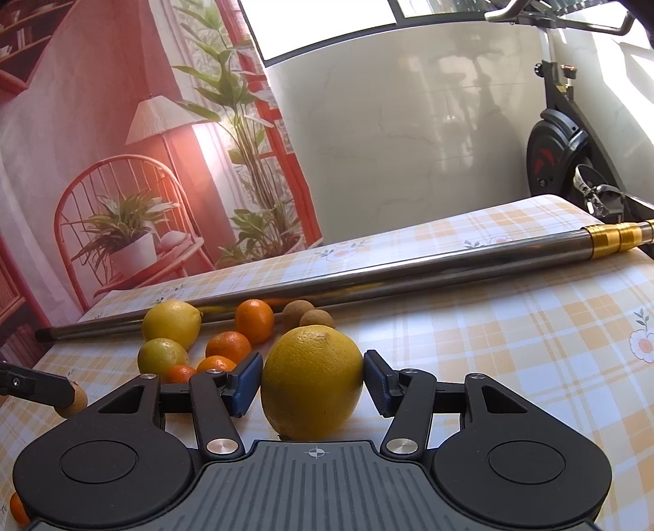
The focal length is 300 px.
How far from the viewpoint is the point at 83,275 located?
64.3 cm

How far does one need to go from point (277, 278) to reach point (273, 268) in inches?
1.37

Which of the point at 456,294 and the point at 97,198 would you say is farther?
the point at 97,198

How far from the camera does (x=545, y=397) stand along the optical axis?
0.409 ft

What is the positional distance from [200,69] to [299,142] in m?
0.544

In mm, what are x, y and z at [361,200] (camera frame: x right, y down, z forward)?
(210, -376, 1292)

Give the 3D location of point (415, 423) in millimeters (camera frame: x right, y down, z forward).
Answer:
(24, 33, 65)

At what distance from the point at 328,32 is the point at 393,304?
1424mm

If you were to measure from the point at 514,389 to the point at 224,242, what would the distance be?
36.89 inches

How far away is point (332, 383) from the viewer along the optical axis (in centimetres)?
12.3

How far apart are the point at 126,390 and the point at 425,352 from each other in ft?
0.574

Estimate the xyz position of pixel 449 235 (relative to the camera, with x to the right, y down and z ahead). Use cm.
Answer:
(15.6, -5.8, 32.4)

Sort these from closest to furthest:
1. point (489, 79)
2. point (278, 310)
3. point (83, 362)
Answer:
1. point (278, 310)
2. point (83, 362)
3. point (489, 79)

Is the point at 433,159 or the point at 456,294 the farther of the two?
the point at 433,159

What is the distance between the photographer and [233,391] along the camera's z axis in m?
0.096

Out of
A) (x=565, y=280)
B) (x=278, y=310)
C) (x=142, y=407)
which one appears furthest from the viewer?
(x=278, y=310)

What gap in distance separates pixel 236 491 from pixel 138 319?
14.68 inches

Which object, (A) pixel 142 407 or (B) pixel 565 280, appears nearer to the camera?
(A) pixel 142 407

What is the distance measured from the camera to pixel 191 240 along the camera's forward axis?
87.2cm

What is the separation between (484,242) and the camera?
282 mm

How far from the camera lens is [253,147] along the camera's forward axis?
979 millimetres

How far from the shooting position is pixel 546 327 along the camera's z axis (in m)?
0.162

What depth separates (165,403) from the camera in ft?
0.282
